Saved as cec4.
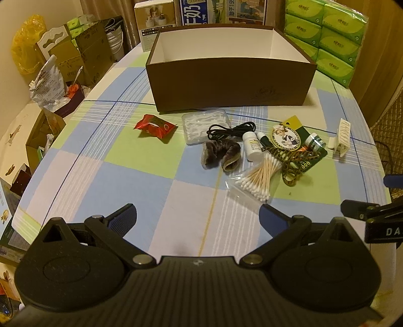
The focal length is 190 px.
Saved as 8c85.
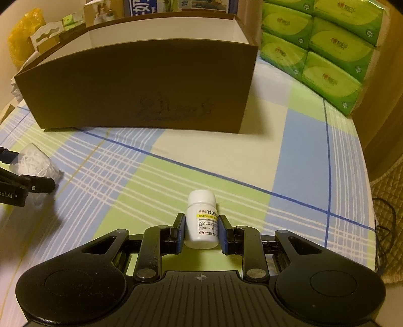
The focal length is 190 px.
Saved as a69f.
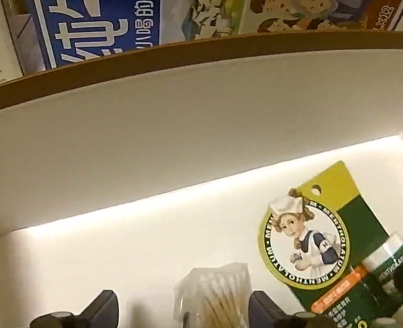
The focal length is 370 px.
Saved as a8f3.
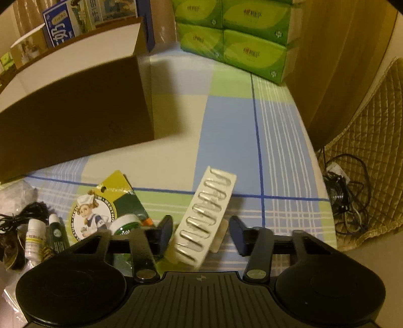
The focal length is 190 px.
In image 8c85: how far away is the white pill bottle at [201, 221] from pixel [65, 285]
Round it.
10 cm.
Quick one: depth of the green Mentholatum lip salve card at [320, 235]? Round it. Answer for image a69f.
23 cm.
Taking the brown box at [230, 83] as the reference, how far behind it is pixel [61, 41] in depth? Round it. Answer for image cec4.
53 cm.
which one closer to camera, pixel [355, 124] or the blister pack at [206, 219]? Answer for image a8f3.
The blister pack at [206, 219].
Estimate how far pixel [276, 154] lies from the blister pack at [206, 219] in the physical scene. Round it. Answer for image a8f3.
13 cm.
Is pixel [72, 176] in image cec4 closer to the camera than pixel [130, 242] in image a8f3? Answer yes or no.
No.
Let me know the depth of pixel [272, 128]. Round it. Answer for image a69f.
22 cm.
